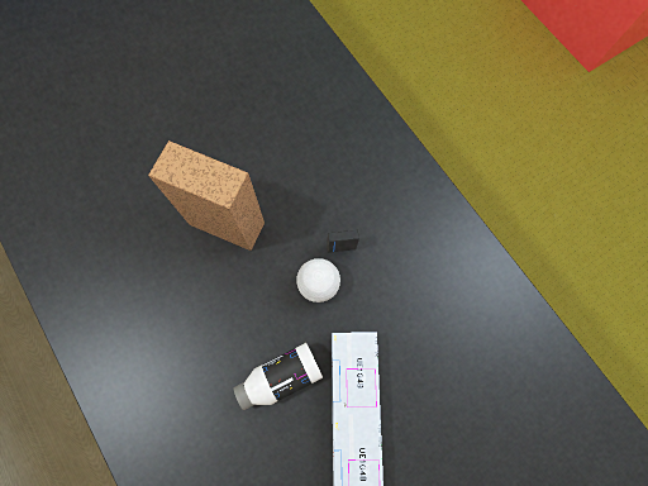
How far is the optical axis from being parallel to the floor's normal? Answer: 16°
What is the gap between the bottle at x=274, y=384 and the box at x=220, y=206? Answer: 14.7 centimetres
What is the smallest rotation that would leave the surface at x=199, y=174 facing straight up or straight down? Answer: 0°
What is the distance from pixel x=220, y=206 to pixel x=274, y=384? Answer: 21.8 centimetres
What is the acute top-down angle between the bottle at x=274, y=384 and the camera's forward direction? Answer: 60°
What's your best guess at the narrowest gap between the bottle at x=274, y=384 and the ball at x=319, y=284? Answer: 5.2 centimetres
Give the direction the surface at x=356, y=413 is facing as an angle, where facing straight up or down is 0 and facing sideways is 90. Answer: 0°
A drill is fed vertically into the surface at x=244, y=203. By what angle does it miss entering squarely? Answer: 90°
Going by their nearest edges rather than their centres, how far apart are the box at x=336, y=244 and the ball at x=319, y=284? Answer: 1.9 centimetres
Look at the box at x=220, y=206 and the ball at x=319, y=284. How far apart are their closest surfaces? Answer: 7.6 centimetres
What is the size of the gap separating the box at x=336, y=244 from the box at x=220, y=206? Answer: 9.3 centimetres
